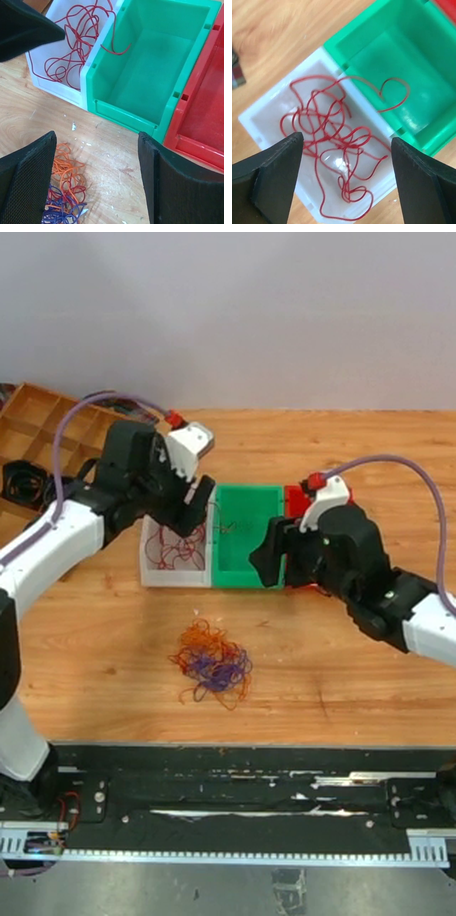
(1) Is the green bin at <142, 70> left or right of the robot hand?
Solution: Right
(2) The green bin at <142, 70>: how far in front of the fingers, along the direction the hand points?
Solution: 0.180 meters
